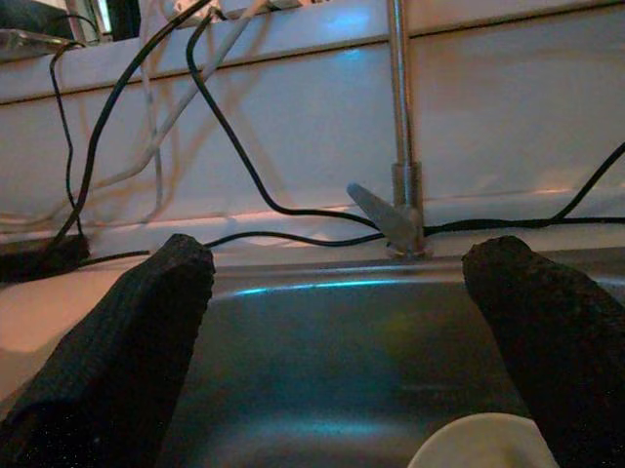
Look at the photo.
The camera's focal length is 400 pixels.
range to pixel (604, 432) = 6 cm
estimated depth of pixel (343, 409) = 38 cm
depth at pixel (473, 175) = 40 cm
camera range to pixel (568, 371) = 7 cm
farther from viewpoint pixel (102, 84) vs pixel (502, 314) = pixel (102, 84)
